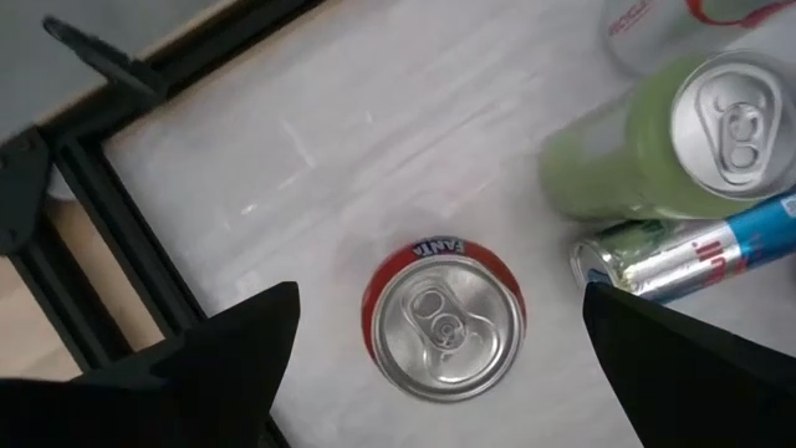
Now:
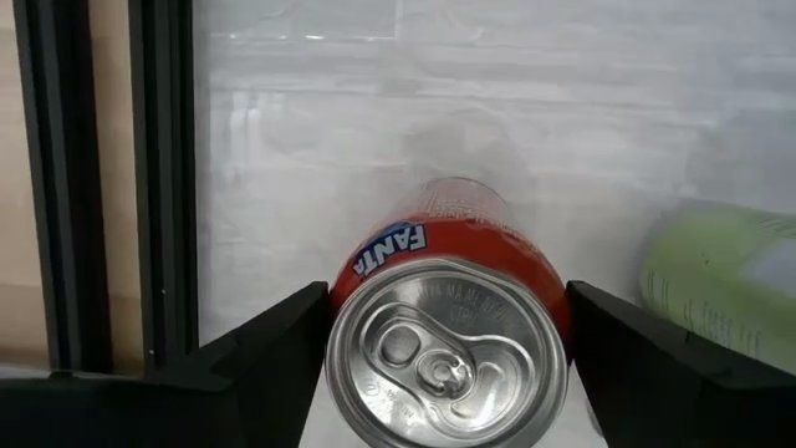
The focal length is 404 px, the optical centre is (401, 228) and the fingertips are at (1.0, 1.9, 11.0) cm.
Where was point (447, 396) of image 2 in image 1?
[446, 346]
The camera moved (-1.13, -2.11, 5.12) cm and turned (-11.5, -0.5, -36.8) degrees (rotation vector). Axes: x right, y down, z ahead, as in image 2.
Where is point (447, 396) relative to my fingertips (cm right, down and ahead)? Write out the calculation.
Same point in image 1: (446, 346)
Lens distortion: small
Without the rotation = (446, 346) rotated by (11.5, 0.5, 36.8) degrees = (396, 271)
Shift in y = 271 − 396 = -125 px
Pixels from centre = 271 − 228 = 43 px
Depth = (focal length × move down − pixels from centre × move ahead) / shift = (404 × (-2.11) − 43 × 5.12) / (-125) = (-852.44 − 220.16) / (-125) = -1072.6 / (-125) = 8.6 cm
Right of the camera = (x − centre x) × depth / focal length = (447 − 401) × 8.6 / 404 = 1.0 cm
Down from the camera = (y − centre y) × depth / focal length = (396 − 228) × 8.6 / 404 = 3.6 cm
Offset = (right, down, depth) − fingertips = (1.0, 3.6, 8.6) − (1.0, 1.9, 11.0) = (0.0, 1.7, -2.4) cm
Between the fingers? maybe
